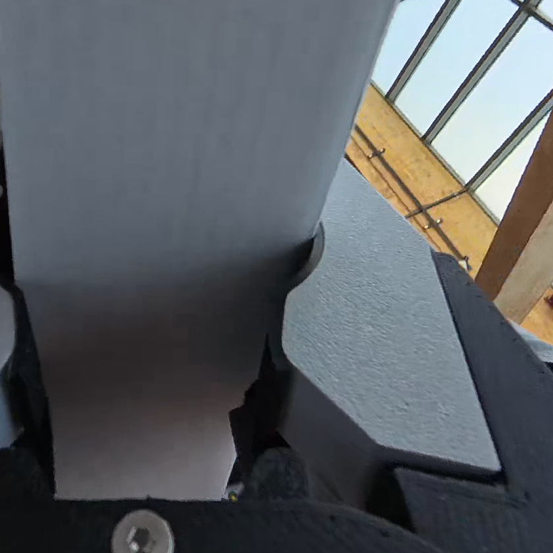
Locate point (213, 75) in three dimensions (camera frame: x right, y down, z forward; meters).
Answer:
(-0.008, -0.027, 0.066)

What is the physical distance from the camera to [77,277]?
86 millimetres

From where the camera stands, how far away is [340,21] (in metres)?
0.065

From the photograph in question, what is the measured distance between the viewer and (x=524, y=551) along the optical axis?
6.6 centimetres

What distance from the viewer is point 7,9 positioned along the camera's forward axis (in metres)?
0.053

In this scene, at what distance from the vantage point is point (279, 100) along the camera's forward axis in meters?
0.072

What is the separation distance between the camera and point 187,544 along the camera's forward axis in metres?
0.055

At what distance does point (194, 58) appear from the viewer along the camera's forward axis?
64mm

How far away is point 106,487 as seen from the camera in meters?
0.133

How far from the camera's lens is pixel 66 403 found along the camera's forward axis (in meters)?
0.110

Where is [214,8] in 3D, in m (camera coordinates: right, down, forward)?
(-0.007, -0.033, 0.059)
